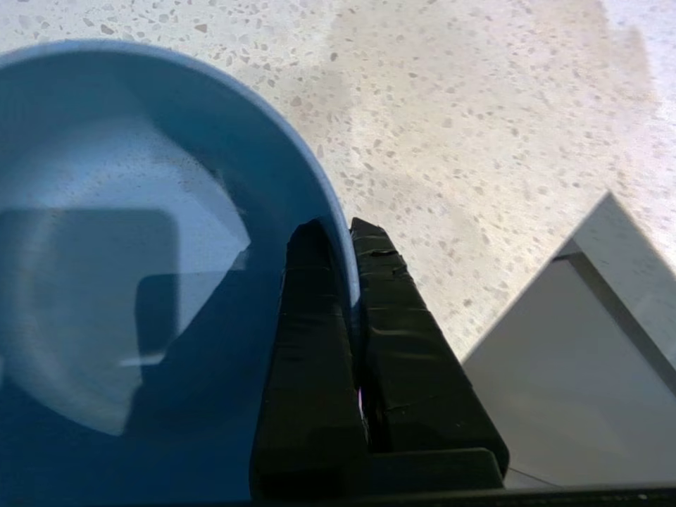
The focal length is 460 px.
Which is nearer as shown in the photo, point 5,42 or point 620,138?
point 5,42

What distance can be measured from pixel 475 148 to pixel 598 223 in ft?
0.31

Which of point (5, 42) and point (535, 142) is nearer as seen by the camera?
point (5, 42)

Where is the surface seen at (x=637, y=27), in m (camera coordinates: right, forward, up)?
(0.170, 0.274, 0.130)

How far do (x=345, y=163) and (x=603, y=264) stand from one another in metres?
0.18

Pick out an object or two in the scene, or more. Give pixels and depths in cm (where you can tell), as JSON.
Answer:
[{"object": "blue round bowl", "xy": [65, 233]}, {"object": "speckled white countertop", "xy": [488, 127], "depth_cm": 22.8}]

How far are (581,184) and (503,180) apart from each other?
4.6cm

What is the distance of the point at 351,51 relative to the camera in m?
0.21

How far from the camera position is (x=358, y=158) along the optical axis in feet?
0.65

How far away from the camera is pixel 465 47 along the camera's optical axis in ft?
0.77

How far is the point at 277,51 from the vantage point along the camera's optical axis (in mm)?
191

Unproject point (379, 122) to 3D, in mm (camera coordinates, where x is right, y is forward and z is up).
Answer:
(18, 208, 59)

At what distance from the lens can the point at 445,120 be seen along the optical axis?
0.22 metres

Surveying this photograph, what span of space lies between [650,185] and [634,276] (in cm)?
5.1

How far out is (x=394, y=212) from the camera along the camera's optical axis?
200 millimetres

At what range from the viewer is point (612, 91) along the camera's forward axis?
258 mm

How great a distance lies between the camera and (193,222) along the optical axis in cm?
15.6

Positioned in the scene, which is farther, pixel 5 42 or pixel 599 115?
pixel 599 115
